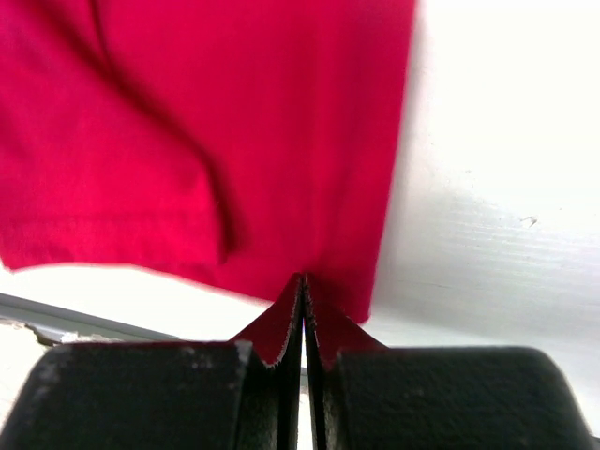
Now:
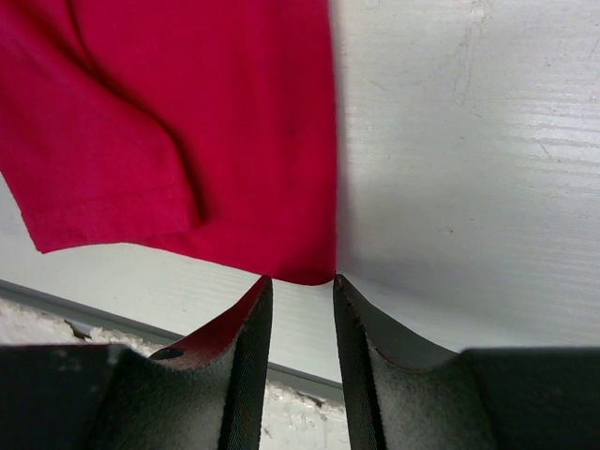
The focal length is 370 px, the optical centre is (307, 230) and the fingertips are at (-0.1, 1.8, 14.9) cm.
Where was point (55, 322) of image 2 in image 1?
[14, 327]
